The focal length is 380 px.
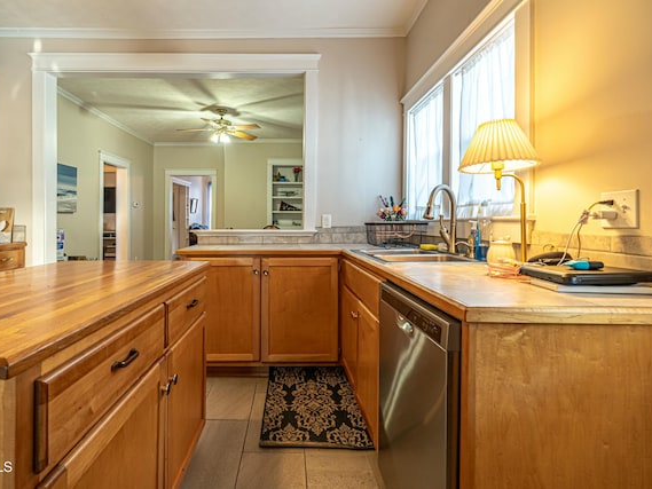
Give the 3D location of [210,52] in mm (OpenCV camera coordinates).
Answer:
(-931, -1546, 3014)

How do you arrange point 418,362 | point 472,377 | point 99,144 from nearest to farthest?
point 472,377 → point 418,362 → point 99,144

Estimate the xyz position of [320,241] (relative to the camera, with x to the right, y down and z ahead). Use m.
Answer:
(-0.05, -0.03, 3.10)

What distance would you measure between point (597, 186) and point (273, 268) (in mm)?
1793

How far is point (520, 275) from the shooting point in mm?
1192

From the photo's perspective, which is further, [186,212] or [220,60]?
[186,212]

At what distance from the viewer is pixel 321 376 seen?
100 inches

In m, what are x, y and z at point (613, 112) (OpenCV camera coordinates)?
(0.83, -0.38, 1.11)

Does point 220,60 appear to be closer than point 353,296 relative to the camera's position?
No

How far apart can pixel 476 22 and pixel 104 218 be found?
258 inches

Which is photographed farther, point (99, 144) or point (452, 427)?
point (99, 144)

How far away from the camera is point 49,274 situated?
4.01 ft

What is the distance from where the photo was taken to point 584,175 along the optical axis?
1.22 m

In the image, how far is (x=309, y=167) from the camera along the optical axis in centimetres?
305

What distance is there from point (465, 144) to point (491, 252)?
974 mm

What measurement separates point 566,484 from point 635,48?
1111mm

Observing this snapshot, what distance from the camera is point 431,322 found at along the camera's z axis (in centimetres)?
93

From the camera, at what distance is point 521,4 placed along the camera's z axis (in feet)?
5.02

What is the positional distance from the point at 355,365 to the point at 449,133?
1463 mm

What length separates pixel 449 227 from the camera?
2182 millimetres

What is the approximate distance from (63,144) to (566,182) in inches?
205

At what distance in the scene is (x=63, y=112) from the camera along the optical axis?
4.48m

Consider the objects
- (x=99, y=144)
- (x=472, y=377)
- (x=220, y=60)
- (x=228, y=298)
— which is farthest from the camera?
(x=99, y=144)
